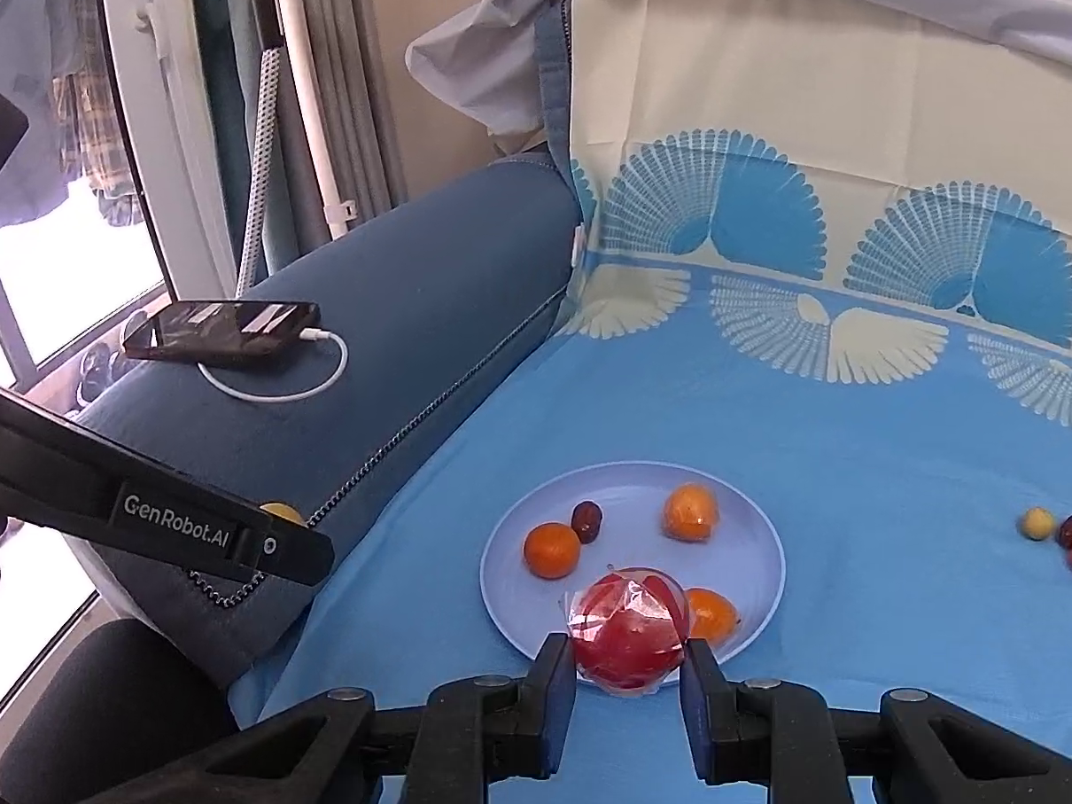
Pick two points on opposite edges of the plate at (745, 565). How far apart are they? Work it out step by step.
Actual size: about 20.3 cm
Opposite edges: (482, 557), (784, 564)
Size in pixels = sqrt((784 - 482)^2 + (564 - 557)^2) = 302 px
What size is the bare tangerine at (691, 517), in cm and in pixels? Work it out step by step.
Actual size: about 4.1 cm
Opposite edges: (691, 483), (691, 541)
Size in pixels = 541 - 483 = 58 px
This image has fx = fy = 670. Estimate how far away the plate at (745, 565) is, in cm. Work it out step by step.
Depth = focal length * actual size / size in pixels = 670 * 20.3 / 302 = 45.0 cm
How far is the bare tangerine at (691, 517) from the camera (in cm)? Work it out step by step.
Depth = focal length * actual size / size in pixels = 670 * 4.1 / 58 = 47.4 cm
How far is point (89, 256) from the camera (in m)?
1.642
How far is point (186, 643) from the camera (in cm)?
34.3
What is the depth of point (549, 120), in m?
0.729
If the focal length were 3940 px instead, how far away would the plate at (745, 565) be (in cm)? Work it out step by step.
Depth = focal length * actual size / size in pixels = 3940 * 20.3 / 302 = 264.8 cm
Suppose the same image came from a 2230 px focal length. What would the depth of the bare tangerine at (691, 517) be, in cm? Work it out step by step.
Depth = focal length * actual size / size in pixels = 2230 * 4.1 / 58 = 157.6 cm
